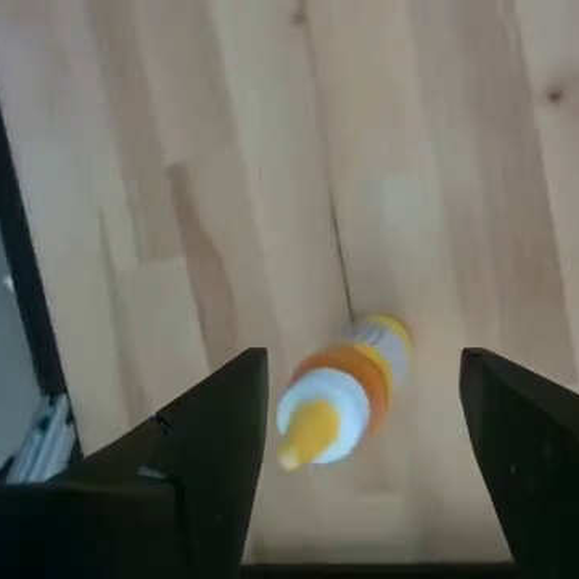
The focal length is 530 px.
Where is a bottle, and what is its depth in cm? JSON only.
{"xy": [333, 404], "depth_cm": 15.8}
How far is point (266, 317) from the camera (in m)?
0.265
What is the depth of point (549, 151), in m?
0.218
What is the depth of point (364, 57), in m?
0.235
